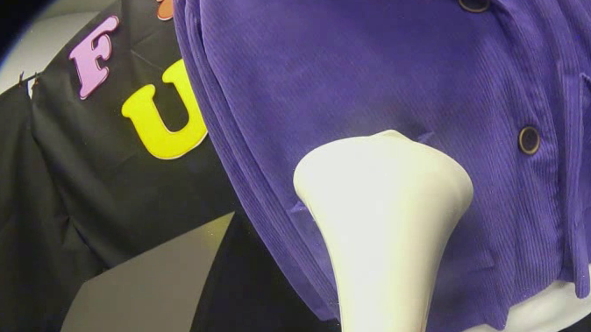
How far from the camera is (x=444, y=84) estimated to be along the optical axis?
0.549ft

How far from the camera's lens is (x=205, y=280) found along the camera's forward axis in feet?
0.800

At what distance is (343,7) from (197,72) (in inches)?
4.99

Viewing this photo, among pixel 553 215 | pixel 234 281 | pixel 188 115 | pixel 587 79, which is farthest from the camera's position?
pixel 188 115

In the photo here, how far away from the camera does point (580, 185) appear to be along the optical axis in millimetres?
140

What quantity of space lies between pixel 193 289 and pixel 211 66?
0.221 meters

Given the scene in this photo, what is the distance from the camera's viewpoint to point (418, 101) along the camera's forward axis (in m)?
0.173

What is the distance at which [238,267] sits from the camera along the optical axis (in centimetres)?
30.4

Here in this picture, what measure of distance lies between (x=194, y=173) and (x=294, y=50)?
732 mm

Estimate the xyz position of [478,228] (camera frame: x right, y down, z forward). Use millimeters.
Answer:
(128, 48, 169)

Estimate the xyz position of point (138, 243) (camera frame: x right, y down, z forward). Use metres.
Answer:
(-0.579, 0.266, 0.888)

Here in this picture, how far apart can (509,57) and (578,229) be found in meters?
0.162

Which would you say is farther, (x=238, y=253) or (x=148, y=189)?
(x=148, y=189)

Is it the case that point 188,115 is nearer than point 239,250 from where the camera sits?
No

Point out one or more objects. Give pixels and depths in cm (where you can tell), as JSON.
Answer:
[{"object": "white mannequin torso", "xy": [544, 313]}, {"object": "purple corduroy jacket", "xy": [387, 59], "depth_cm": 17.5}, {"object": "cream-white garment steamer", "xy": [382, 243]}, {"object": "grey panel", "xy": [132, 330]}]

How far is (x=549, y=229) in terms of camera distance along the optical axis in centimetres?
14.9

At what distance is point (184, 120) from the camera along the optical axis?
0.815 meters

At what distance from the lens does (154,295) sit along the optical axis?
26.9 centimetres
